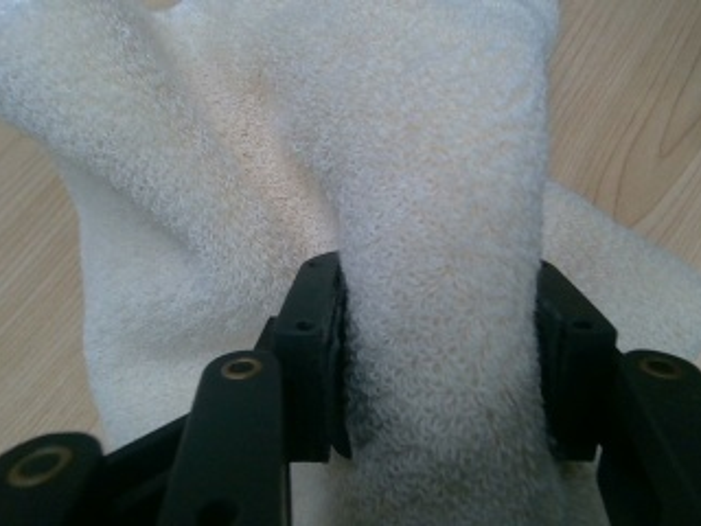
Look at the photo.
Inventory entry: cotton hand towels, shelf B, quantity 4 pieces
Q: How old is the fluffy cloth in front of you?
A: I can't tell how old the cloth is from a photo.
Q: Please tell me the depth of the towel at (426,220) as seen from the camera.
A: 0.102 metres.
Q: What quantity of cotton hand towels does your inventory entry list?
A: The entry lists 4 pieces.
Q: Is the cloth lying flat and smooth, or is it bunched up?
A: It is bunched up, with raised folds.
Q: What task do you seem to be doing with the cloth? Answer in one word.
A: Folding
